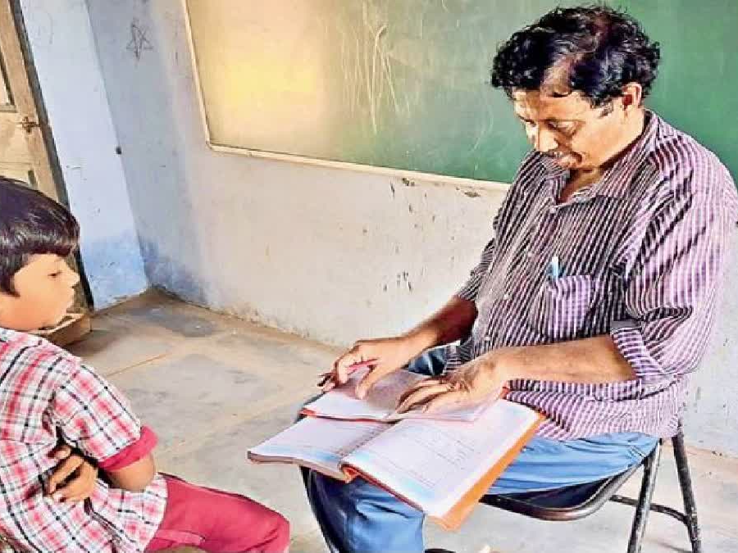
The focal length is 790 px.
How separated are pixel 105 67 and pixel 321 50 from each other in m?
1.36

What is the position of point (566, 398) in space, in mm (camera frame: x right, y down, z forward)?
(327, 202, 1307)

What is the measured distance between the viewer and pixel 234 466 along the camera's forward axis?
7.77ft

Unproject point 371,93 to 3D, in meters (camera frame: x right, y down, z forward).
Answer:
(0.01, -0.60, 2.59)

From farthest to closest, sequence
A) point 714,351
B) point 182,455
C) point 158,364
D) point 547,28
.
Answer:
1. point 158,364
2. point 182,455
3. point 714,351
4. point 547,28

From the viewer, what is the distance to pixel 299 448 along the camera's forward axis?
50.8 inches

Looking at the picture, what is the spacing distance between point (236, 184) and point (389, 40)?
3.52 ft

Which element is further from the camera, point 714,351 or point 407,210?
point 407,210

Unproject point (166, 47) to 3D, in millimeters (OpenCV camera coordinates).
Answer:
(-845, -952, 3272)

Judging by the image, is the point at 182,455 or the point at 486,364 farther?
the point at 182,455

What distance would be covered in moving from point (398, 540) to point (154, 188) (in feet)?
9.05

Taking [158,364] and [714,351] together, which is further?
[158,364]

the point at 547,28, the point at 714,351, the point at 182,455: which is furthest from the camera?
the point at 182,455

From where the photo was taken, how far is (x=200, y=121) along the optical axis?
3289mm

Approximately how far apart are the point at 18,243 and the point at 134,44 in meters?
2.56

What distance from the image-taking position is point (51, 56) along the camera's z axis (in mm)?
3385

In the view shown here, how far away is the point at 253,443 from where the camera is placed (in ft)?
8.13

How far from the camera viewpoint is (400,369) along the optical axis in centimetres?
154

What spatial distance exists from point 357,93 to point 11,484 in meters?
1.84

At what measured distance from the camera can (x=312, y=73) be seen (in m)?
2.74

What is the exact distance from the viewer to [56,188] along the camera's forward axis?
11.5 feet

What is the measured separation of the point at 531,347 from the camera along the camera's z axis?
128cm

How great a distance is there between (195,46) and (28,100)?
816 millimetres
